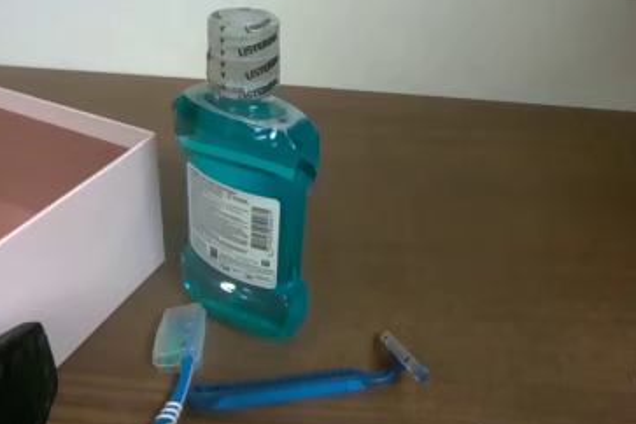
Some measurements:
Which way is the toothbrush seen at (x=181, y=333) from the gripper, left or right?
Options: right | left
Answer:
left
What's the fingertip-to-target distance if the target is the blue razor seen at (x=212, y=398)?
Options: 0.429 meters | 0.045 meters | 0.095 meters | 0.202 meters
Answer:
0.202 meters
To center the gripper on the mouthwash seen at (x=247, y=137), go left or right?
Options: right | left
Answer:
left
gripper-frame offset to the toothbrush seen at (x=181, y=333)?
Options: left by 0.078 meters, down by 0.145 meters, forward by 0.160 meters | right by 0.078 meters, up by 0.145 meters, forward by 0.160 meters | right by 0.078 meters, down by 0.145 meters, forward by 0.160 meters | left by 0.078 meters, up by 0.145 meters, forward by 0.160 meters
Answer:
left by 0.078 meters, down by 0.145 meters, forward by 0.160 meters
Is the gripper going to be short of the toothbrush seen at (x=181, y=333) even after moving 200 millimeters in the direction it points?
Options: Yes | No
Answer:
No
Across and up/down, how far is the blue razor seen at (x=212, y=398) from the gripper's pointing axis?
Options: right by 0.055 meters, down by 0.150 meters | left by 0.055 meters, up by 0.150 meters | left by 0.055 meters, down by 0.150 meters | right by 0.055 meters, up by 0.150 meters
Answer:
left by 0.055 meters, down by 0.150 meters
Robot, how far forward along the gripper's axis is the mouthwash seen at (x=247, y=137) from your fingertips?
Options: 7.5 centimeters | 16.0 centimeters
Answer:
16.0 centimeters
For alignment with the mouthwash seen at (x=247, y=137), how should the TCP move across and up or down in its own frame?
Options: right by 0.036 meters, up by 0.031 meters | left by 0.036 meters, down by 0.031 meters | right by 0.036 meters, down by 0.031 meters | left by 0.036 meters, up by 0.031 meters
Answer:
left by 0.036 meters, down by 0.031 meters
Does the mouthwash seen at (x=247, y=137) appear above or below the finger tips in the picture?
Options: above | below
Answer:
above
